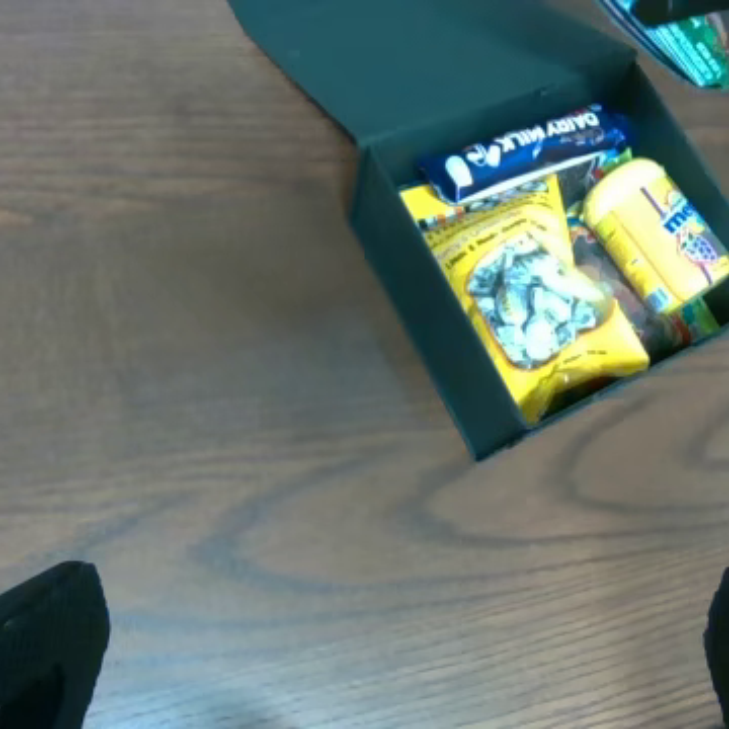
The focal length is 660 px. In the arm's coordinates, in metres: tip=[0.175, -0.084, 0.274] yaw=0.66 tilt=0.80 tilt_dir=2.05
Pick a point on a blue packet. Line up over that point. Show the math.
Blue packet: pixel (529, 152)
Where the gripper would land: (298, 589)
Gap right in the image: about 0.125 m
Gap up in the image: about 0.262 m
Image right, in the arm's axes = (cos(yaw), sin(yaw)) = (cos(0.66), sin(0.66)) = (0.790, 0.613)
Image up, in the arm's axes = (-sin(yaw), cos(yaw)) = (-0.613, 0.790)
Move = gap right * image right + gap up * image up = 0.125 * (0.790, 0.613) + 0.262 * (-0.613, 0.790) = (-0.062, 0.284) m
Goal = tip + move = (0.175, -0.084) + (-0.062, 0.284) = (0.113, 0.200) m
Length of the move = sqrt((-0.062)^2 + 0.284^2) = 0.291 m
Lined up before the move (within 0.02 m)? 0.291 >= 0.02, so no
